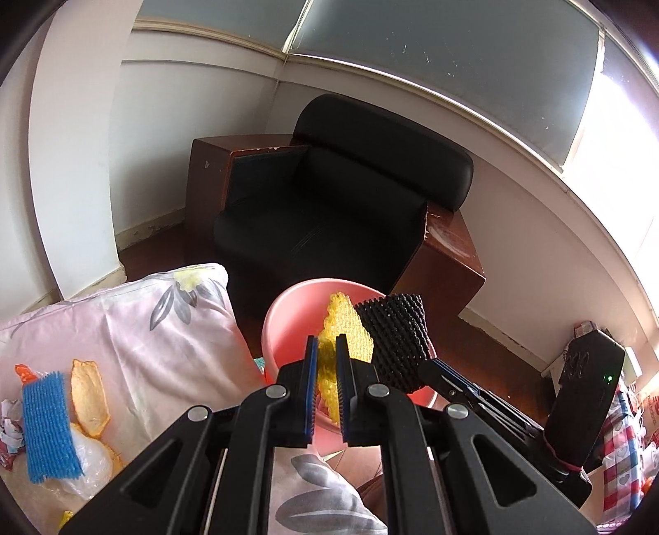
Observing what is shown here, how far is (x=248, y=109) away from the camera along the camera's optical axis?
1113 mm

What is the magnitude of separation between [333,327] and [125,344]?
0.232 meters

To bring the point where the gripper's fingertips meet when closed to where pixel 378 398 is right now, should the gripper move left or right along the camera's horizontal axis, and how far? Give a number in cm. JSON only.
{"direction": "right", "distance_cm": 1.7}

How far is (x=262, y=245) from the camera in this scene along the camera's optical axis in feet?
2.195

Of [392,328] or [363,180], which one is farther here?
[363,180]

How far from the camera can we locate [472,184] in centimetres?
98.5

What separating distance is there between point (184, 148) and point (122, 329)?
1.077 metres

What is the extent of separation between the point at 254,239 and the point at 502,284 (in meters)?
1.258

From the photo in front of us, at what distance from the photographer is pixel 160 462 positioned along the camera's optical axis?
0.046 metres

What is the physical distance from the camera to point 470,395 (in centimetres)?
13.6

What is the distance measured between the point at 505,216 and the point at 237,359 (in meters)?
1.262

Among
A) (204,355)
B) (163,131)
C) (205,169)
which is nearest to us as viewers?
(204,355)

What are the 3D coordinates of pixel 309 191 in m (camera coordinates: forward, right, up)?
(1.022, -0.075, 0.369)

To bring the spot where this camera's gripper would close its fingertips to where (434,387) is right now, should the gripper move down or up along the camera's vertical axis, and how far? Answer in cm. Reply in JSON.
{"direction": "down", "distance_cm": 4.9}

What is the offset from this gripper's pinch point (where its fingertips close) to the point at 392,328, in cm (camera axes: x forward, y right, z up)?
(8.4, 5.8, -0.9)

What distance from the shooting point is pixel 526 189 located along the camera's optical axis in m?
0.850

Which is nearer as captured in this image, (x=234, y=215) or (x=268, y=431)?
(x=268, y=431)

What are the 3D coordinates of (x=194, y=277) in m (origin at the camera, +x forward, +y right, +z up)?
(0.292, -0.169, 0.002)

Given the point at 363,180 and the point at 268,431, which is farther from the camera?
the point at 363,180

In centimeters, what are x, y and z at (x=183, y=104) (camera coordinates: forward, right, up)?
(76.5, -61.5, 75.0)

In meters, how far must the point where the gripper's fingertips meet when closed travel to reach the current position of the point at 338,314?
0.035

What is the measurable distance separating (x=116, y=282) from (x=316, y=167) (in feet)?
3.035

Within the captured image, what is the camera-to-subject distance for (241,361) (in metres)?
0.247

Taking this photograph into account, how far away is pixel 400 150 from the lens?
2.993 ft

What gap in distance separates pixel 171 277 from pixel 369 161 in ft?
2.996

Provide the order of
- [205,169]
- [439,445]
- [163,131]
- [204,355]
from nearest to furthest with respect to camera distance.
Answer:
[439,445] → [204,355] → [205,169] → [163,131]

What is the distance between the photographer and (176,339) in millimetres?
240
